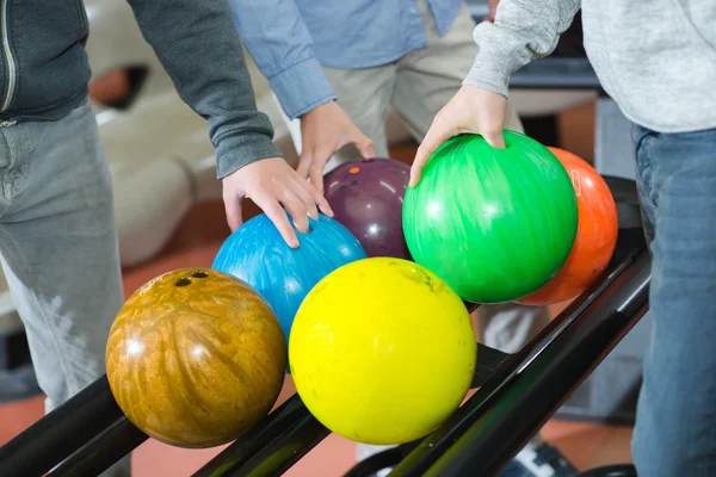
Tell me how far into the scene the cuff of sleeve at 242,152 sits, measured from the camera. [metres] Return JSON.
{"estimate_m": 1.861}
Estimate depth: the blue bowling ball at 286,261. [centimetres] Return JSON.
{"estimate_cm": 177.9}
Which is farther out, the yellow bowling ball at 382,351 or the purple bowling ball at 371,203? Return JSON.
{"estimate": "purple bowling ball"}
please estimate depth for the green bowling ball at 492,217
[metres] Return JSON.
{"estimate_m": 1.718}
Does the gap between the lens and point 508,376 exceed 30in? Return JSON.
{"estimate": true}
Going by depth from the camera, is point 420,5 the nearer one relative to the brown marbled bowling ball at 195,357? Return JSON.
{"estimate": false}
